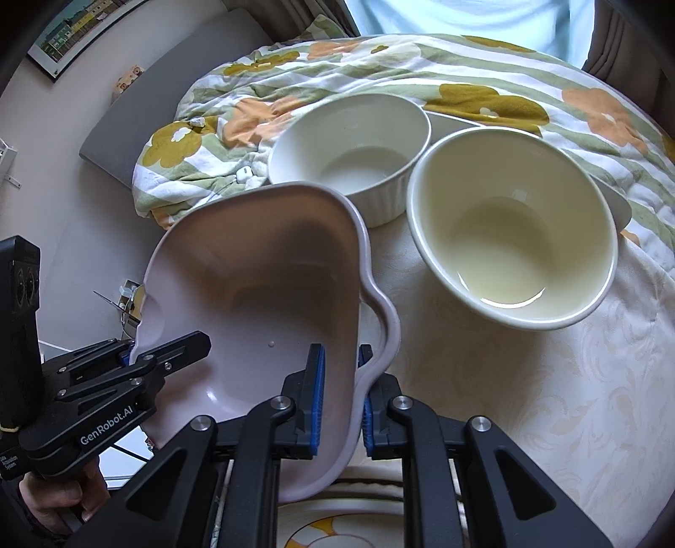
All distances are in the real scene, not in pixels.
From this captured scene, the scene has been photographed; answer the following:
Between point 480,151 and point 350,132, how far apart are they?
10.9 centimetres

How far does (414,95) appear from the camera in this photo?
0.445 metres

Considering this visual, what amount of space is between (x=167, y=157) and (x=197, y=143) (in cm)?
10.8

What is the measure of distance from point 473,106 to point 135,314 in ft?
4.081

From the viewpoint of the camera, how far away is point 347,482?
0.098 meters

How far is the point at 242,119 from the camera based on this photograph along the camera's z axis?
24.58 inches

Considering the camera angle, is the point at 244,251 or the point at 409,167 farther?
the point at 244,251

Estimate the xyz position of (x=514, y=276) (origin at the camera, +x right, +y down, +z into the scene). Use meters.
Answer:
(0.109, -0.007, 0.133)

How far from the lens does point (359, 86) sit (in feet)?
1.771

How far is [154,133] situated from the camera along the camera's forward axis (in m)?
0.632

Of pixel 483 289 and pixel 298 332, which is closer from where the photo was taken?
pixel 483 289

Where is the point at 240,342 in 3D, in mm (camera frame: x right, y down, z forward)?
(-69, 39, 173)

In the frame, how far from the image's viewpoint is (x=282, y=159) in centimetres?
17.3

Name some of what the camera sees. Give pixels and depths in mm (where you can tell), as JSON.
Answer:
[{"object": "cream patterned tablecloth", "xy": [549, 401]}, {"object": "cream bowl", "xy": [511, 228], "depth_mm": 135}, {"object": "flat white tray", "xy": [616, 202]}, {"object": "white ribbed bowl", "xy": [350, 148], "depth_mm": 199}, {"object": "dish", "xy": [262, 287], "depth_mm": 180}]

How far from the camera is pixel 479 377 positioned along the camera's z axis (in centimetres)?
12.4

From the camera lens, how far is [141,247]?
96.4cm

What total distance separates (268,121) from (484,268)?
0.733 m

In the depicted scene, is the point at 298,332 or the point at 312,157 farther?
the point at 312,157
